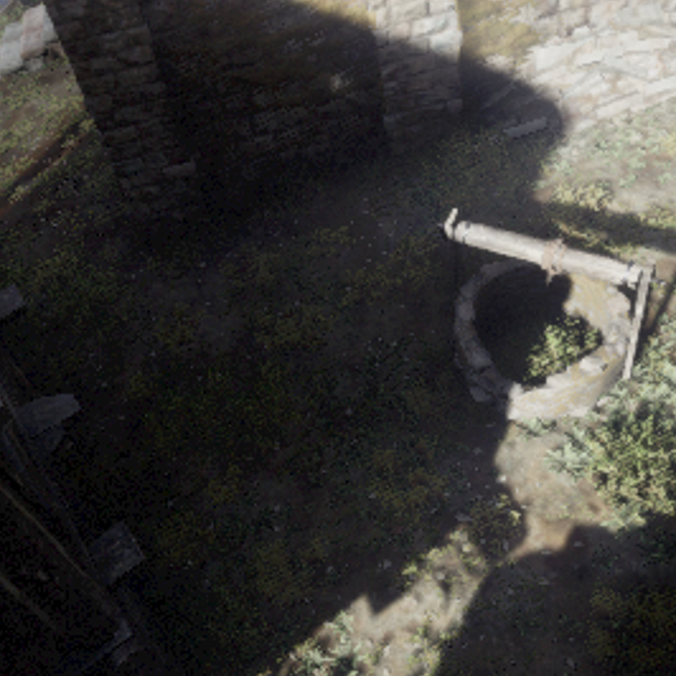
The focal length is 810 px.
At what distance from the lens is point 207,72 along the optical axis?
41.3 ft

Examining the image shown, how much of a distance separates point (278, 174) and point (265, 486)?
6.20 meters

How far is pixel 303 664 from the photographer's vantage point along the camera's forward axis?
28.9 feet

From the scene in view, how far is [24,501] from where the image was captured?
6.20 meters

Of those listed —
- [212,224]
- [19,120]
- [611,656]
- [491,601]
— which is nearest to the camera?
[611,656]

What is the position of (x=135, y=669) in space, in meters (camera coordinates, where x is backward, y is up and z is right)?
(-7.34, -2.86, -1.80)

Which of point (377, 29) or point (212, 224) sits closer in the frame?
point (377, 29)

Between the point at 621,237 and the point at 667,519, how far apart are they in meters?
4.23

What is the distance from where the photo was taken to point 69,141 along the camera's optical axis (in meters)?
18.2

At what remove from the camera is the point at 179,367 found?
12857mm

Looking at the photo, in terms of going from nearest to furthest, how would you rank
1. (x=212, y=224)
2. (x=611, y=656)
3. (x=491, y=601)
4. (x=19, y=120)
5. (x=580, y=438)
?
(x=611, y=656) → (x=491, y=601) → (x=580, y=438) → (x=212, y=224) → (x=19, y=120)

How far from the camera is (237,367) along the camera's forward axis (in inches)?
495

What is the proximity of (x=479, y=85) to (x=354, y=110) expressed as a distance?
7.11 ft

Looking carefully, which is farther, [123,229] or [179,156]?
[123,229]

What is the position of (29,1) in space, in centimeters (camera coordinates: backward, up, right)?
(-2300, 1031, -945)

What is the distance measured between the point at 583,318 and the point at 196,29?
7037 millimetres

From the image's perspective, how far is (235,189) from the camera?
47.9 feet

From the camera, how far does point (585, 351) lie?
10.3m

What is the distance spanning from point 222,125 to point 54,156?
6.52 m

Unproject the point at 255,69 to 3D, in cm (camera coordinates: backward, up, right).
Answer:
(-1273, 438, -136)

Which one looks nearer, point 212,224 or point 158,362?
point 158,362

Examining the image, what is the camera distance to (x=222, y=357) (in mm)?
12821

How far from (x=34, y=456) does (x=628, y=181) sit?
29.3ft
